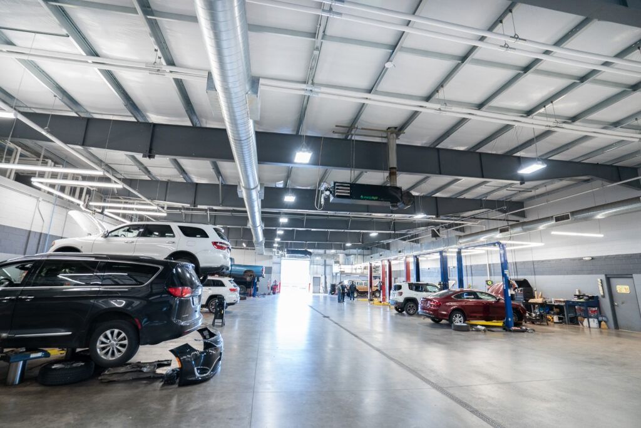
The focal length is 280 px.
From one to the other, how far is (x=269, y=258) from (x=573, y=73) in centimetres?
3227

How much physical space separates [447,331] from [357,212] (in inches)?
234

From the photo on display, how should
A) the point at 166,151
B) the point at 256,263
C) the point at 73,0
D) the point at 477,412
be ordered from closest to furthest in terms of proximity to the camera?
the point at 477,412
the point at 73,0
the point at 166,151
the point at 256,263

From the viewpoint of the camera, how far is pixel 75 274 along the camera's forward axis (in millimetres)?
4297

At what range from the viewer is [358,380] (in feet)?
14.6

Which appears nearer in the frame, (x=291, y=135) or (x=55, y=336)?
(x=55, y=336)

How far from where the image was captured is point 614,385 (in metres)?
4.55

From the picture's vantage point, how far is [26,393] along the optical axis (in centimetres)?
356

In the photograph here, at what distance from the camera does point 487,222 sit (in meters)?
17.3

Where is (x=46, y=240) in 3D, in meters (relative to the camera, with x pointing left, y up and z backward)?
(11.35, -1.11, -11.75)

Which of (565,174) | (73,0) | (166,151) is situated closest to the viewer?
(73,0)

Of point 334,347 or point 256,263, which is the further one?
point 256,263

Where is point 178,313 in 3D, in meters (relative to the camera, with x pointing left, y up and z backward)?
(2.19, -1.53, -4.36)

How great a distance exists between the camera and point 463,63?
559 centimetres

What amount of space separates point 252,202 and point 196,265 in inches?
150

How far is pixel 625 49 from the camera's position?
5281 mm

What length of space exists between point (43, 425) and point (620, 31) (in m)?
9.67

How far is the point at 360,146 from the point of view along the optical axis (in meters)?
8.32

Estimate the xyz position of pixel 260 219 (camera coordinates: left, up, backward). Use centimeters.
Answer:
(284, -26, -1335)

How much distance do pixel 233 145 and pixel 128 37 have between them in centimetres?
257

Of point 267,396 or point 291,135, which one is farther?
point 291,135

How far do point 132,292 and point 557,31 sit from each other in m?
8.18

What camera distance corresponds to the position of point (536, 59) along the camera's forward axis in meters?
5.47
